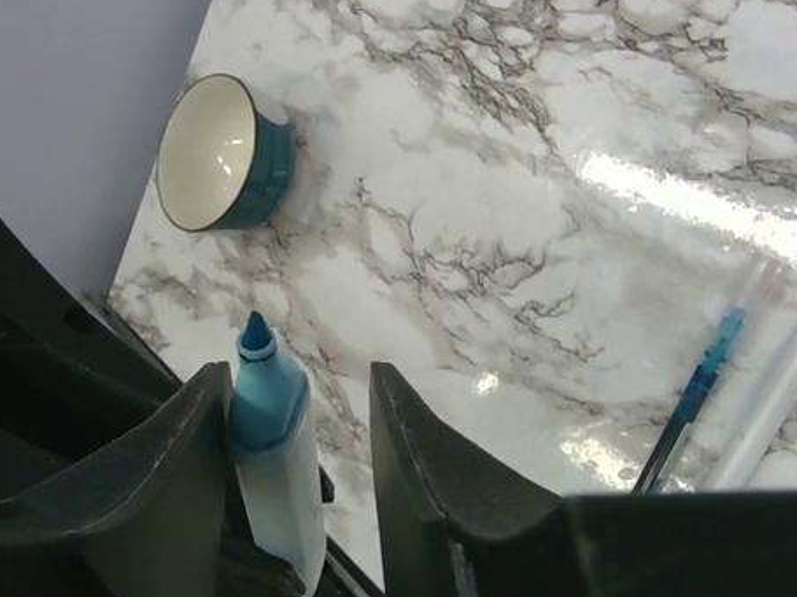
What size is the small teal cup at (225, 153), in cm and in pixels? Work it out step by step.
Physical size ≈ 10.9 cm
Edges: (225, 76), (225, 228)
Apparent size = 228 − 76 = 152 px
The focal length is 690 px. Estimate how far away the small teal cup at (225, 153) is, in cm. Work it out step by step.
Depth = focal length × physical size ÷ apparent size = 690 × 10.9 ÷ 152 = 49.5 cm
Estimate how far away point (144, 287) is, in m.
0.637
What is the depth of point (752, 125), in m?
0.313
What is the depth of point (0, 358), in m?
0.179
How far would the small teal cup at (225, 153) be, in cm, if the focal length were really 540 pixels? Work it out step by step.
Depth = focal length × physical size ÷ apparent size = 540 × 10.9 ÷ 152 = 38.7 cm
